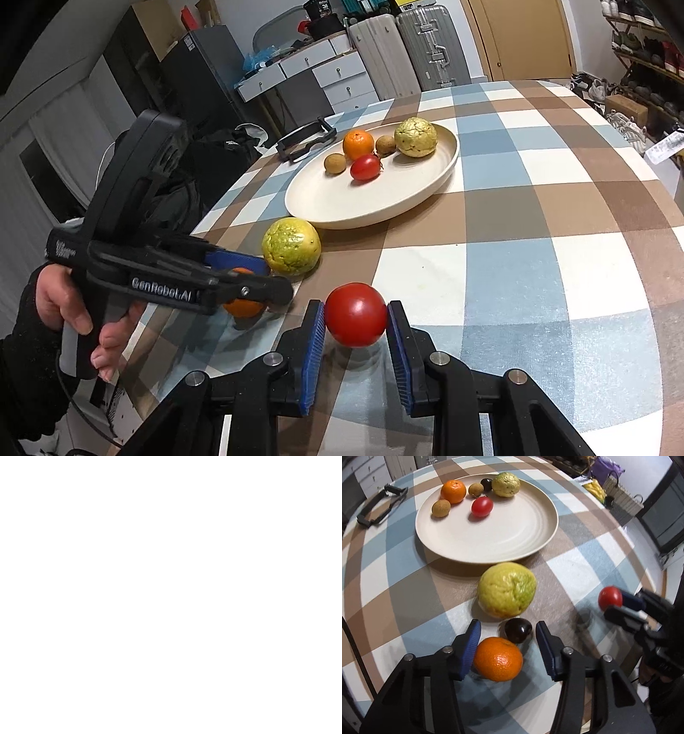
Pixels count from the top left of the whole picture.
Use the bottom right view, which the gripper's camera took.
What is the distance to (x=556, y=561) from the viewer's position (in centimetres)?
20.0

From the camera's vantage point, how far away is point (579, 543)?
22.3 centimetres

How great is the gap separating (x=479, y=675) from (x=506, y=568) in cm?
12.5

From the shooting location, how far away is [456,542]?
17.9 cm

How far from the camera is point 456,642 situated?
0.281 feet

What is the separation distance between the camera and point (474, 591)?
167 mm

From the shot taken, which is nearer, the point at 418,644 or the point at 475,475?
the point at 418,644

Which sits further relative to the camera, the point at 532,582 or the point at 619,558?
the point at 619,558

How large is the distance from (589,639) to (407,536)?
34.0 centimetres

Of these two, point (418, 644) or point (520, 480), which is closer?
point (418, 644)

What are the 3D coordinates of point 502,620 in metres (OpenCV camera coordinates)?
(-0.012, 0.031, 0.163)

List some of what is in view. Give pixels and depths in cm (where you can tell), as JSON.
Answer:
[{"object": "plate", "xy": [534, 545]}, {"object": "guava", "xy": [507, 589], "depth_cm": 11.9}]

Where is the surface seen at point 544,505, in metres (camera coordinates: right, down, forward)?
(0.059, -0.165, 0.213)

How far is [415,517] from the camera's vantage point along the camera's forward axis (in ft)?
0.611

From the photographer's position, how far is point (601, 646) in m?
0.172

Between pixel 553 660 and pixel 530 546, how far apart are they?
0.504 ft

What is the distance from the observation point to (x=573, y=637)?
6.69 inches

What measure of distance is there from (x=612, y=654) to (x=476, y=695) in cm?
21.2
